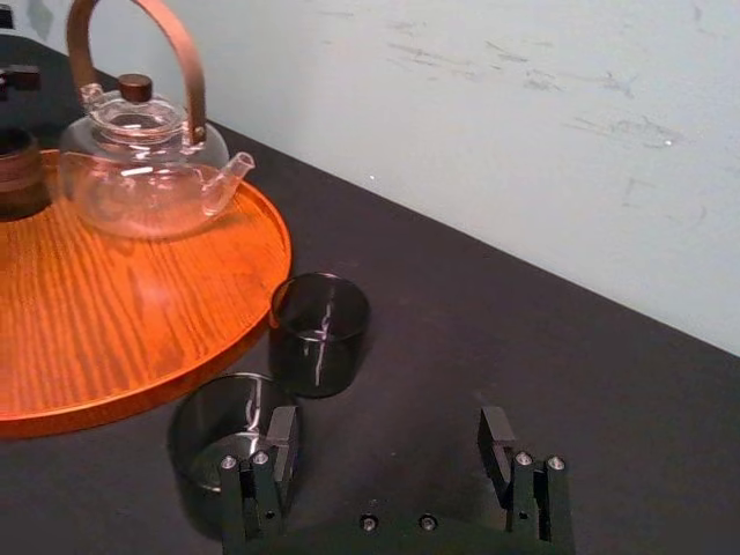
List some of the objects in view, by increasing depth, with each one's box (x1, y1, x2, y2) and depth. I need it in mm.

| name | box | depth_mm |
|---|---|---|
| dark glass cup | [168, 372, 295, 538] | 261 |
| round wooden tray | [0, 185, 291, 437] | 317 |
| dark glass cup | [269, 273, 370, 398] | 346 |
| clear glass teapot | [59, 0, 254, 238] | 361 |

